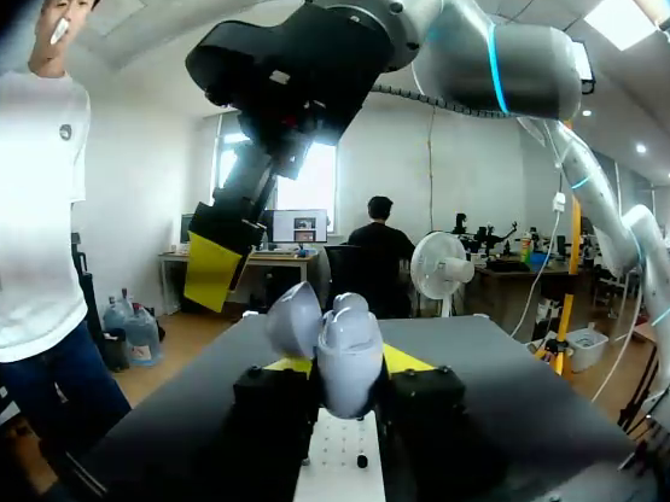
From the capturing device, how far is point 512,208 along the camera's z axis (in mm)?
2594

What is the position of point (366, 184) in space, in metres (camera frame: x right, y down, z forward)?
(0.355, -0.768, 2.831)

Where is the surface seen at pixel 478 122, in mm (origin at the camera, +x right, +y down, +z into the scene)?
(1794, -1636, 2540)

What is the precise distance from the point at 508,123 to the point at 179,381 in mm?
3831

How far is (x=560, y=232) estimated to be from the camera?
2.295 m

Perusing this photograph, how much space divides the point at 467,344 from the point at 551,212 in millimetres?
3378

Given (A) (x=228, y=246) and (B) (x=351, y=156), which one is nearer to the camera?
(A) (x=228, y=246)

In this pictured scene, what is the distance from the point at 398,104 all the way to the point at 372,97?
13.25 inches

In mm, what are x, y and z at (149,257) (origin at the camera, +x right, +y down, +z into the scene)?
(-2019, 72, 2218)

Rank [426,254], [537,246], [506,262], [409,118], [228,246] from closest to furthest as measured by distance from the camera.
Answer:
[228,246], [426,254], [506,262], [537,246], [409,118]

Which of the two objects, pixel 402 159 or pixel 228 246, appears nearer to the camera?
pixel 228 246

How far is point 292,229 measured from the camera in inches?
100.70

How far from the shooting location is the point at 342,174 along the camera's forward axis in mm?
2853

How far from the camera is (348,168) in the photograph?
111.71 inches

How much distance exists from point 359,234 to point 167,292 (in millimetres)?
2295

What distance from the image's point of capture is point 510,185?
257.1 cm

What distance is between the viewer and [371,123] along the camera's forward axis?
2737mm

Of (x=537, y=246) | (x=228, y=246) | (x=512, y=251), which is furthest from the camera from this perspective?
(x=512, y=251)

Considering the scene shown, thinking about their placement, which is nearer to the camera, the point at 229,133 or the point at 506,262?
the point at 506,262

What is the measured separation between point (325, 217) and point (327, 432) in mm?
2347

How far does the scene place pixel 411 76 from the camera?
2090 millimetres

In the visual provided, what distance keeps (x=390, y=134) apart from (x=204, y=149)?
2.432m

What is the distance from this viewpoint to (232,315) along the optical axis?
2.689m
